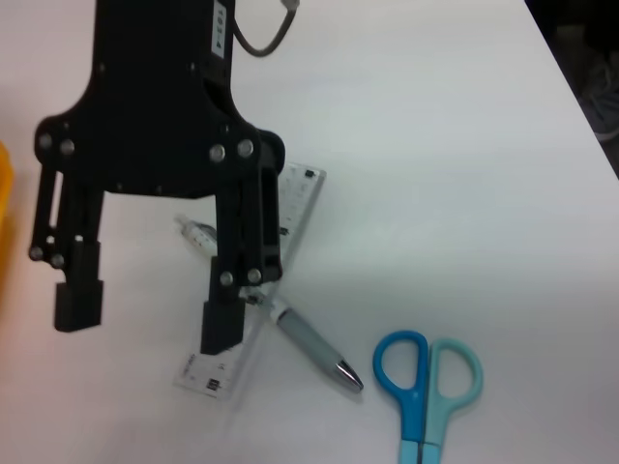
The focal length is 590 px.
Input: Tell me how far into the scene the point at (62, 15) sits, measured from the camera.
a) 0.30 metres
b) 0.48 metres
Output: b
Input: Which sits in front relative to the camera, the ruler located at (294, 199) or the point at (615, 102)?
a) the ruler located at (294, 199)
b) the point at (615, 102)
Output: a
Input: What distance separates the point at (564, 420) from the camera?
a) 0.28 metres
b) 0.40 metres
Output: a
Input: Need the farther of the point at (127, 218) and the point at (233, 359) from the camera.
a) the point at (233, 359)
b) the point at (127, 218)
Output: b
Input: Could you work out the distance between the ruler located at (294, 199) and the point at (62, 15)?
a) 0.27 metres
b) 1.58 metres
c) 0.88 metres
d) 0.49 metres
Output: a
